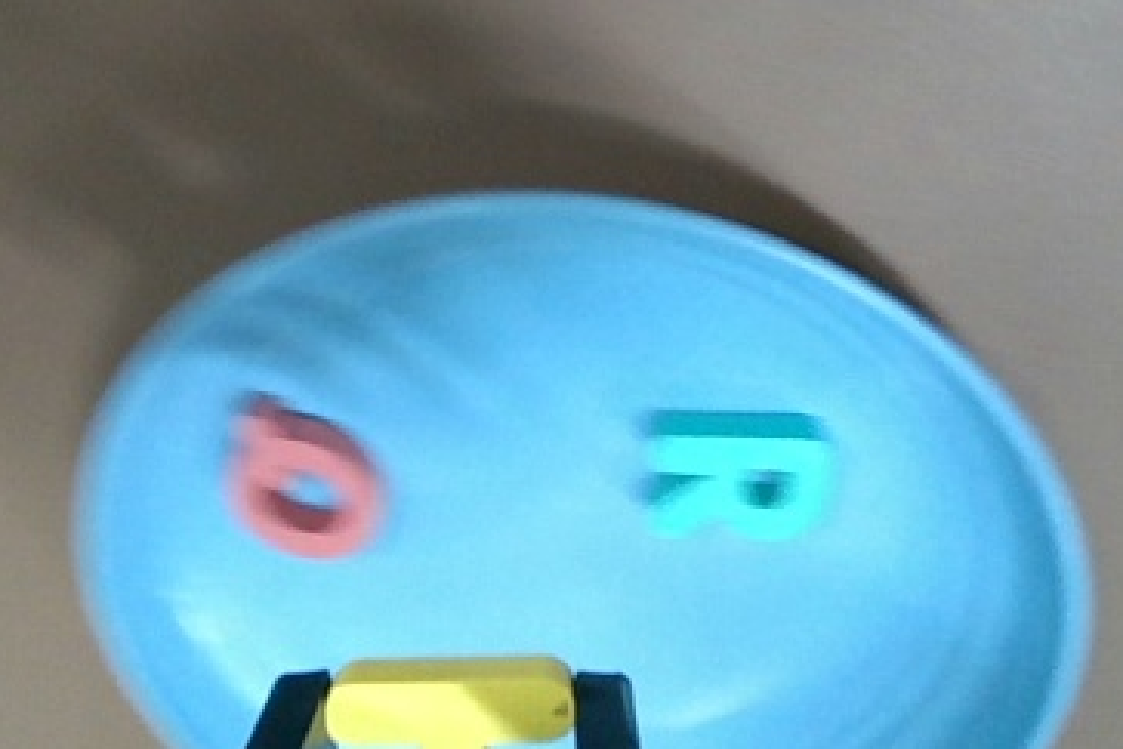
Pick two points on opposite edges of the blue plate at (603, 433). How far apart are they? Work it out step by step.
Physical size ≈ 18.3 cm
Opposite edges: (89, 441), (1087, 591)
Size in pixels = √((1087 − 89)² + (591 − 441)²) = 1009 px
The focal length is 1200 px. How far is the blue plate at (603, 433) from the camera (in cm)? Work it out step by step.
Distance = focal length × physical size ÷ size in pixels = 1200 × 18.3 ÷ 1009 = 21.8 cm
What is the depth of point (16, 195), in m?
0.229
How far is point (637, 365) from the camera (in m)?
0.224
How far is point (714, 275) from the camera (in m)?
0.210
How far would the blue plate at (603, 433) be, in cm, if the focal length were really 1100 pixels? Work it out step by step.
Distance = focal length × physical size ÷ size in pixels = 1100 × 18.3 ÷ 1009 = 20.0 cm
